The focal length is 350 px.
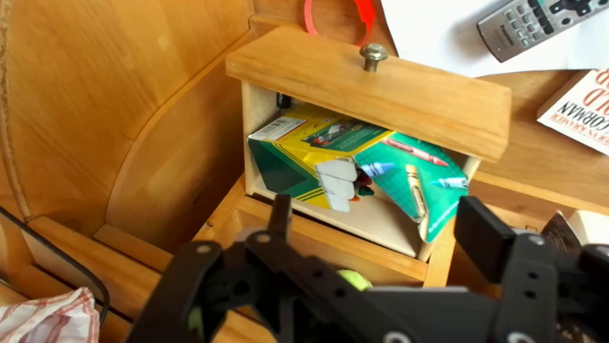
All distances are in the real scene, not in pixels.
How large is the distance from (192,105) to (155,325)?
0.360 metres

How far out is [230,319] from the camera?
0.748 ft

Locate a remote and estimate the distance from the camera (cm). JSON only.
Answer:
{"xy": [528, 25], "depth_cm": 32.7}

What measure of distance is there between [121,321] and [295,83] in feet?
0.721

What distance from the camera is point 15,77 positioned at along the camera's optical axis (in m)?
0.247

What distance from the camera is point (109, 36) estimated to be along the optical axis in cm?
30.0

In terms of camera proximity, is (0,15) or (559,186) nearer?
(0,15)

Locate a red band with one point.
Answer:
[368,14]

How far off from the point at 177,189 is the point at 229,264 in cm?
34.3

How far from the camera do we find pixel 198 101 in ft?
1.360

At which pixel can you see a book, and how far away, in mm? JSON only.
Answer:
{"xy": [583, 112], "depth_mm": 365}

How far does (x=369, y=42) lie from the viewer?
43.3cm

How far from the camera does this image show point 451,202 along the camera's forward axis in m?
0.233

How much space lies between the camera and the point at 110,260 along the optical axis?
0.849ft

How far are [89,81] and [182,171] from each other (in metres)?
0.153

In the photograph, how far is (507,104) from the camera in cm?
24.9

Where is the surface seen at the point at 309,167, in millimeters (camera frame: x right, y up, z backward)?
(2, 4, -267)

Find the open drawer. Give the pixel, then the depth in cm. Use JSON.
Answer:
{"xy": [405, 93], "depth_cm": 24.9}

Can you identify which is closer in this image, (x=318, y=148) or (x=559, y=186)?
(x=318, y=148)

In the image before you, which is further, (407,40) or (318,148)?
(407,40)

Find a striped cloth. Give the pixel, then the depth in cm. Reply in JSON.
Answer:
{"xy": [53, 314], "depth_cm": 23.1}

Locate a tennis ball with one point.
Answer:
[355, 280]

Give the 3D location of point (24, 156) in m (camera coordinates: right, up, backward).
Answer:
(-0.217, 0.012, -0.267)
